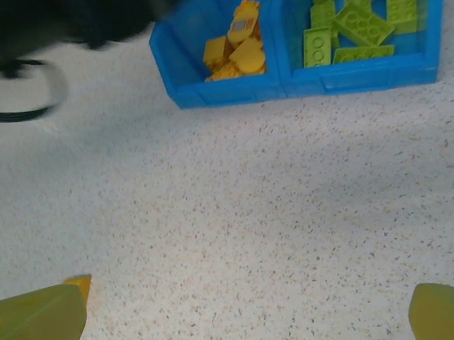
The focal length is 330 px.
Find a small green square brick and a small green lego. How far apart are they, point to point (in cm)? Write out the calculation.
Small green square brick: at (317, 39), depth ~ 39.5 cm
Small green lego: at (359, 23), depth ~ 38.5 cm
Gap in the image plane ~ 4.9 cm
Depth gap = 39.5 - 38.5 = 1.0 cm
Distance = sqrt(gap in the image plane**2 + depth gap**2) = sqrt(4.9**2 + 1.0**2) = 5.0 cm
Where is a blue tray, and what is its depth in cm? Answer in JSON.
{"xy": [203, 17], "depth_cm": 47.7}
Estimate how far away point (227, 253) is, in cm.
36.3
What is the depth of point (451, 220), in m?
0.292
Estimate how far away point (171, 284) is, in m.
0.375
